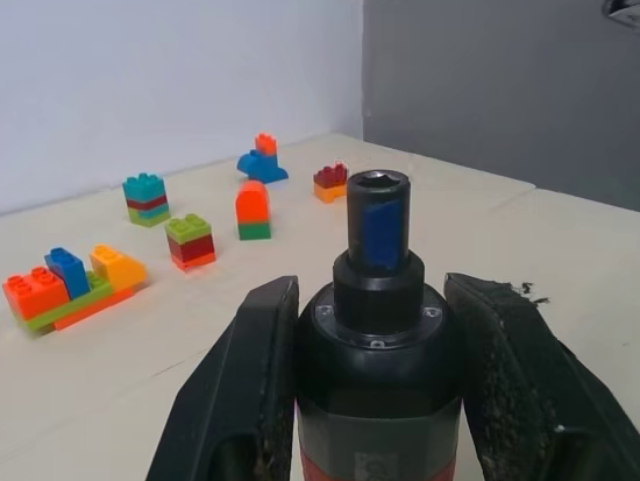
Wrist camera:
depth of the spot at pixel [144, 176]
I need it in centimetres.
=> Maybe 51.7cm.
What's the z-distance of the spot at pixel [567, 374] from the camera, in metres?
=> It's about 0.061m away.
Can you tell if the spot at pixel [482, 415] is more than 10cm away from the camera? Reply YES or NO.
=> NO.
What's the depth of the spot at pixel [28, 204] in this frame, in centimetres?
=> I'd estimate 56.4cm.
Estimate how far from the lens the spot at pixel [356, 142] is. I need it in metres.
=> Estimated at 0.794m.
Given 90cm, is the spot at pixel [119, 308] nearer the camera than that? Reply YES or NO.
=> YES.
